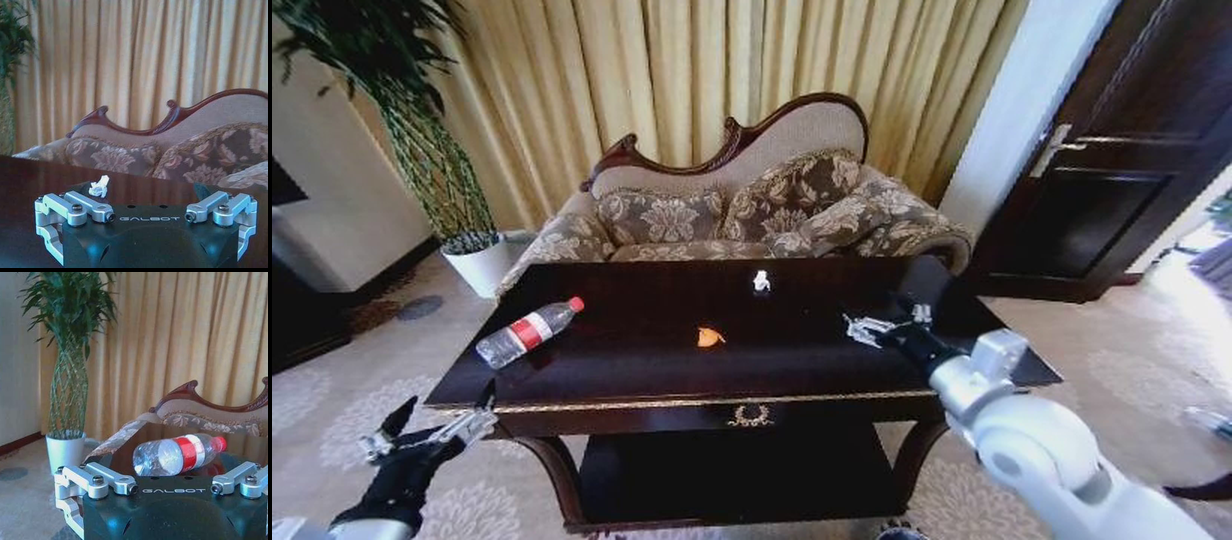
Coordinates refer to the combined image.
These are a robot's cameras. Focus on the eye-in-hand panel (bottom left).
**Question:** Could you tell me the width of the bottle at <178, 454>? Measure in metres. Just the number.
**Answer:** 0.060

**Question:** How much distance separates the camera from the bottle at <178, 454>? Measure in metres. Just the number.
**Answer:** 0.376

